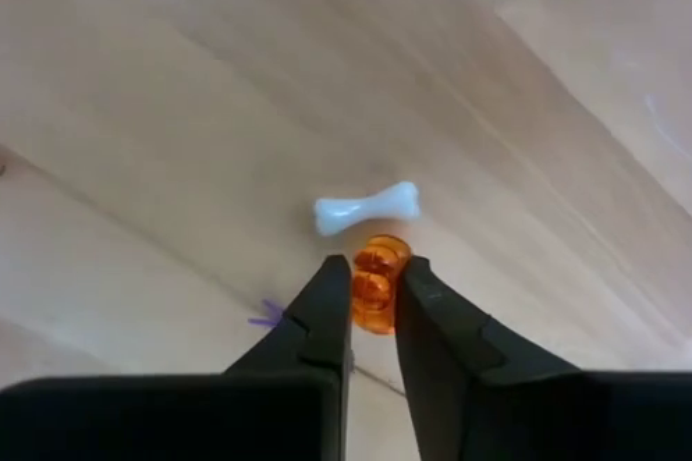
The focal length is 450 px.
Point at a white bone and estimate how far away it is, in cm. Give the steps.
Location: (366, 209)
Opposite edges: (315, 219), (419, 198)
Size in pixels = √((419 - 315)² + (219 - 198)²) = 106 px
Actual size ≈ 2.6 cm
Depth = focal length · actual size / size in pixels = 450 · 2.6 / 106 = 11.0 cm
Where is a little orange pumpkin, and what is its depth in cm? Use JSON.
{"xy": [378, 283], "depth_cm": 10.4}
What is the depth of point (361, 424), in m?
0.146
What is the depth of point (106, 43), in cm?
9.1
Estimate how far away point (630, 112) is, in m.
0.105
